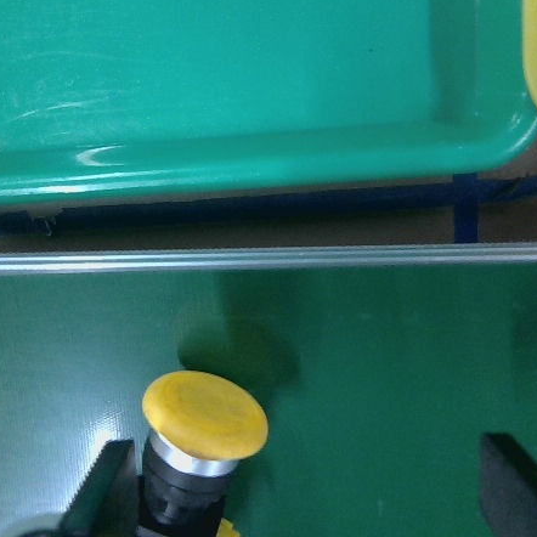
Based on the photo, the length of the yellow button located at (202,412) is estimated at 4 cm.
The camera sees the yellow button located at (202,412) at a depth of 17 cm.
